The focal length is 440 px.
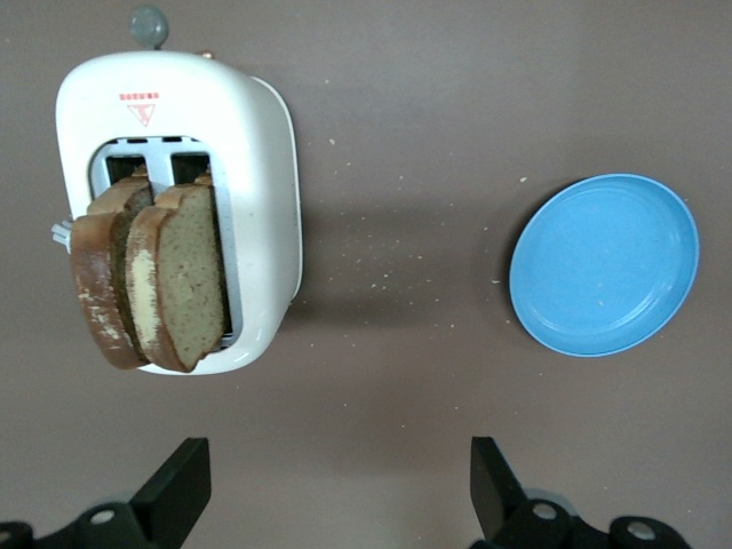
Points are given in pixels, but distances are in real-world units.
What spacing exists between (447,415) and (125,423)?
0.387 meters

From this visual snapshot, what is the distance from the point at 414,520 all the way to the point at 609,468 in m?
0.262

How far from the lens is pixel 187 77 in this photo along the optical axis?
0.268 metres

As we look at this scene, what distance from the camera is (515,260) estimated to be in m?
0.457

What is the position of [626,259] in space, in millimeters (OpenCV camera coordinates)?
(277, -22, 475)

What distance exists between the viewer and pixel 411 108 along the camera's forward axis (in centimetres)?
42.8

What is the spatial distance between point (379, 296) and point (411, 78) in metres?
0.222

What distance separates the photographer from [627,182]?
0.440 m

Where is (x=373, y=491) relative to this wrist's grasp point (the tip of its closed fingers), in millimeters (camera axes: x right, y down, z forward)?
(15, 210, 403)

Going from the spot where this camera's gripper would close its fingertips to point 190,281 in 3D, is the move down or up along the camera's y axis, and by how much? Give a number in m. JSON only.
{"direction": "up", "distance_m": 0.061}

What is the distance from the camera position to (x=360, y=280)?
0.480 meters

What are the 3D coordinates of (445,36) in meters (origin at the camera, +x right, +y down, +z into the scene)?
(0.070, -0.226, 0.409)

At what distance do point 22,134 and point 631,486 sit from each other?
31.84 inches

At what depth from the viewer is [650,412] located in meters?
0.543

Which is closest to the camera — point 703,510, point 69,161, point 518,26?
point 69,161

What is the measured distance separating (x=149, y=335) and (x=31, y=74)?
1.102 feet

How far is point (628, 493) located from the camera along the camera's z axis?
0.581m

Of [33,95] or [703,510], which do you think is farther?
[703,510]

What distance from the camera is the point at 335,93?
421 millimetres

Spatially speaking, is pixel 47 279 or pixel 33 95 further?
pixel 47 279

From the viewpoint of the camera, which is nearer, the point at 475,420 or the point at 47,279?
the point at 47,279

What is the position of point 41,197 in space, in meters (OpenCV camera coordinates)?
(-0.329, -0.082, 0.440)

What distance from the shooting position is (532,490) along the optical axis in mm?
575

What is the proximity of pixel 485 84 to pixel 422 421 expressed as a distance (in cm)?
38.0

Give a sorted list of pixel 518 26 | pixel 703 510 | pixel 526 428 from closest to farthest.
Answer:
pixel 518 26 < pixel 526 428 < pixel 703 510

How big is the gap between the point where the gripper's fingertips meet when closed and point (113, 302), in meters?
0.152

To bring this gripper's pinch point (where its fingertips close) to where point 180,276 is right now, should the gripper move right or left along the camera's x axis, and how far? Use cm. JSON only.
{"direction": "left", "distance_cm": 9.8}
